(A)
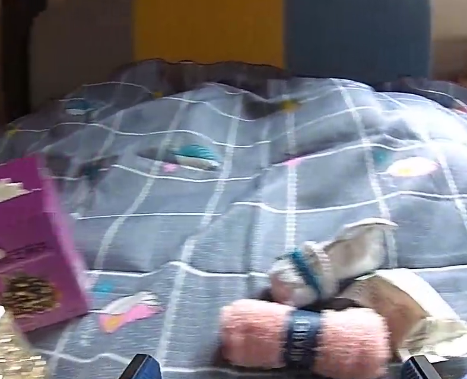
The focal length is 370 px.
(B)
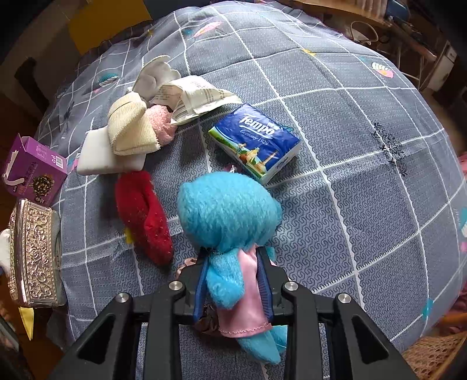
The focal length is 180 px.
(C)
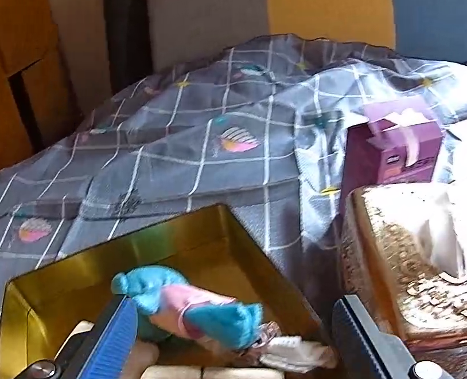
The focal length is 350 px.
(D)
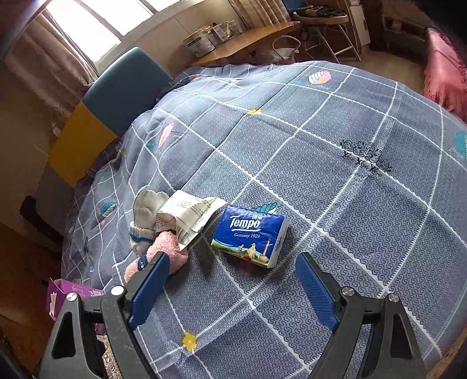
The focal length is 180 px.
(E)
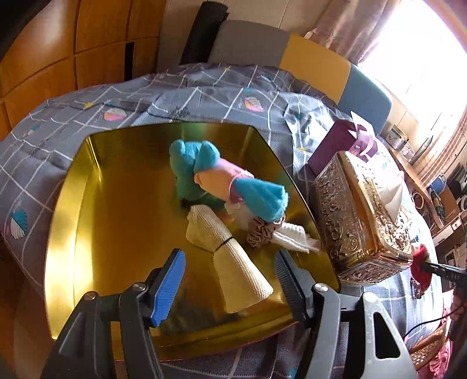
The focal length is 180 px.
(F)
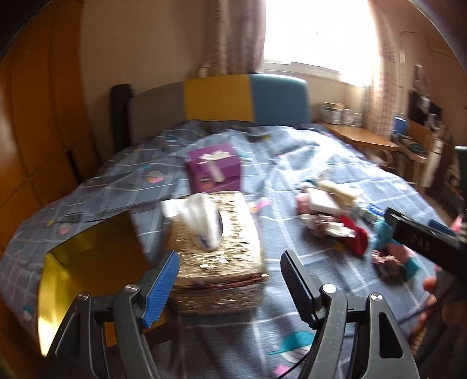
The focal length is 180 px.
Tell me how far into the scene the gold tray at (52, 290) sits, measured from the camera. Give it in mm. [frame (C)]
361
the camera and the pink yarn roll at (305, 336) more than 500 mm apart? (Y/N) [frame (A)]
N.
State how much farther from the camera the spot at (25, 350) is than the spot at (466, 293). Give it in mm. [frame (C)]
115
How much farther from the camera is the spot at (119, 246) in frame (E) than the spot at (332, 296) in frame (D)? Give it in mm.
107
